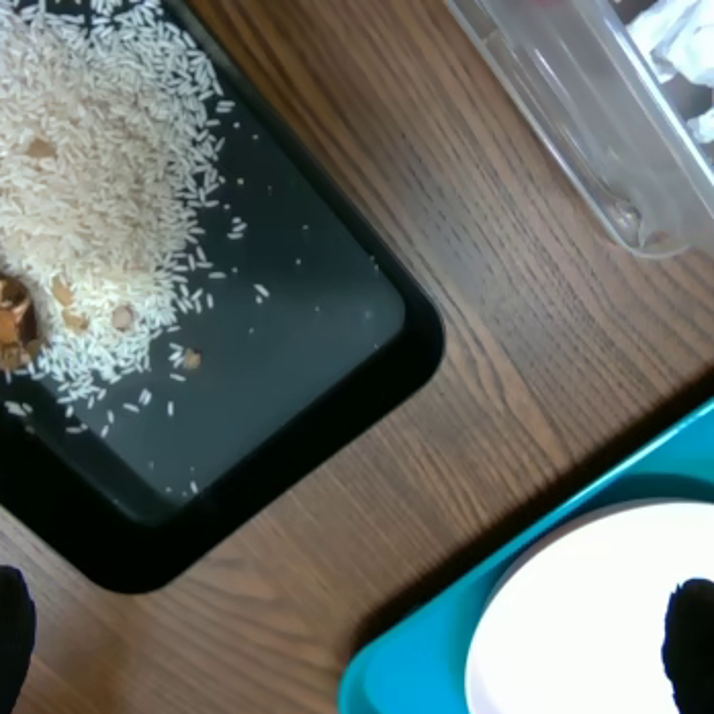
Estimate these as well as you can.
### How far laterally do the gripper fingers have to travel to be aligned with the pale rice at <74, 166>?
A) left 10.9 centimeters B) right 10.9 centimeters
A)

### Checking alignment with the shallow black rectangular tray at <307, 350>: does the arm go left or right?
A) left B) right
A)

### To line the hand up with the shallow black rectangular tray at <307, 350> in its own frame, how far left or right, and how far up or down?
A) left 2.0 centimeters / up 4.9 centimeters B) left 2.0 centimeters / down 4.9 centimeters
B)

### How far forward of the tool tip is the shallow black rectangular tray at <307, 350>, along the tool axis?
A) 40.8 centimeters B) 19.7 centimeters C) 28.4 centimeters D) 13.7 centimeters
B)

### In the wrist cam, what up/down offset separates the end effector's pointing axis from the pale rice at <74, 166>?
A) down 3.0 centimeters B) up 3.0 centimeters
B)

